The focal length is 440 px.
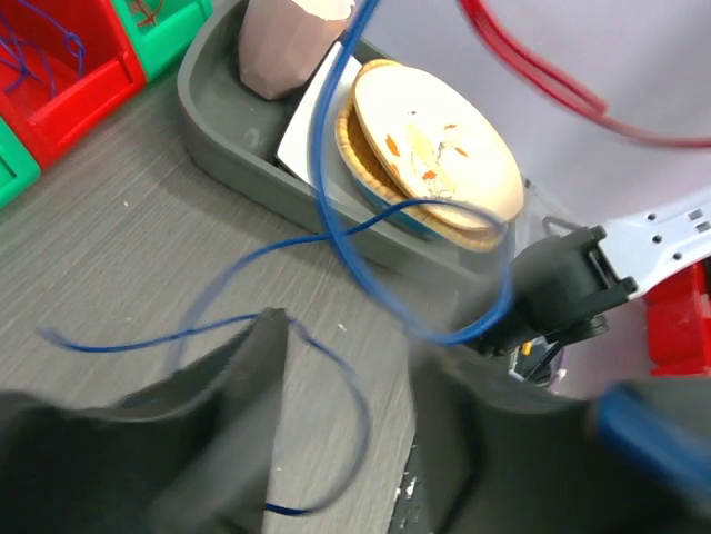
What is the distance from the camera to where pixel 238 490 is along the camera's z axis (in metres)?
0.09

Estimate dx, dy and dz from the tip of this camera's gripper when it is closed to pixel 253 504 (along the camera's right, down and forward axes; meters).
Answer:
(-0.020, 0.036, -0.050)

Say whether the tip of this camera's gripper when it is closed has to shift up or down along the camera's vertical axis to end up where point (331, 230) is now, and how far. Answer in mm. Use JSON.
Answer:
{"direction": "up", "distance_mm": 52}

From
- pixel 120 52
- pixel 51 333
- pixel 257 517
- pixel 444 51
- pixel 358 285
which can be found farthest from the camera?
pixel 444 51

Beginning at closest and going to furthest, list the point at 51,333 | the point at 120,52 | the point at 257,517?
the point at 257,517 < the point at 51,333 < the point at 120,52

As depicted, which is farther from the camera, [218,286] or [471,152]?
[471,152]

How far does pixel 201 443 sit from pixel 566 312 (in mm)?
341

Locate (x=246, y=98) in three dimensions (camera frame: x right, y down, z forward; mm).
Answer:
(-111, -171, 435)

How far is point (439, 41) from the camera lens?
1.855 feet

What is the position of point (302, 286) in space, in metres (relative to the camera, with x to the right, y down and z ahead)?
(-0.046, 0.014, 0.371)

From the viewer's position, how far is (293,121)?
40.3cm

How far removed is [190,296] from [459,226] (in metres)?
0.22

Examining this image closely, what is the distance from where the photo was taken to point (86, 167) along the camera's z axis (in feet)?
1.05

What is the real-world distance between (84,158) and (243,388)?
0.31 meters

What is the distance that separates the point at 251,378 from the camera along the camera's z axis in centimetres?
9.5

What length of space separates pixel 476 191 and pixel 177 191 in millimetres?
273

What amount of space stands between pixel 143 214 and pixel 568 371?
471 millimetres

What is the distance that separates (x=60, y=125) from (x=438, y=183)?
0.30 m

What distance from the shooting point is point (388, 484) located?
0.33m

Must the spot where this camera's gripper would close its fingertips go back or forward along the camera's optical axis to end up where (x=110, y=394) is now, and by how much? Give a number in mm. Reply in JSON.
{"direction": "forward", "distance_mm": 113}

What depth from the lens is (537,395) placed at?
0.08 metres

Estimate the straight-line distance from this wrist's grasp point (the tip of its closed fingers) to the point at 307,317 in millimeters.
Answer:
214

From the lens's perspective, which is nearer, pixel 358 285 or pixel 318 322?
pixel 318 322

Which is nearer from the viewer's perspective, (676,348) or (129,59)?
(129,59)

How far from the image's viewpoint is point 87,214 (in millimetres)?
304

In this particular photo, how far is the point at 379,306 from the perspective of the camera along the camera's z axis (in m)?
0.40

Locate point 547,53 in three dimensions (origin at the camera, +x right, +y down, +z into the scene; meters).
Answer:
(0.237, -0.267, 0.536)
